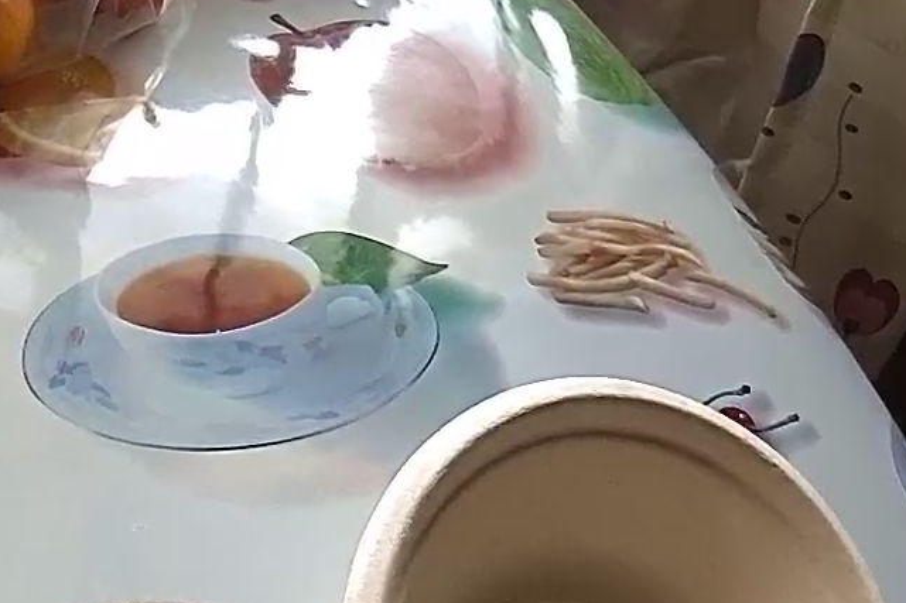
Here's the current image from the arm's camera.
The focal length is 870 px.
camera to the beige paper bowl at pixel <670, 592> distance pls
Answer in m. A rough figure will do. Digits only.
0.19
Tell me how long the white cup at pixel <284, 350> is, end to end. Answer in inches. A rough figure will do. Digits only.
3
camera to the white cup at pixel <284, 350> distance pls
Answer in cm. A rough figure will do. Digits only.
22
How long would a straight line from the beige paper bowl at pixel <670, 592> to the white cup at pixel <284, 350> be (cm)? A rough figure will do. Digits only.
11
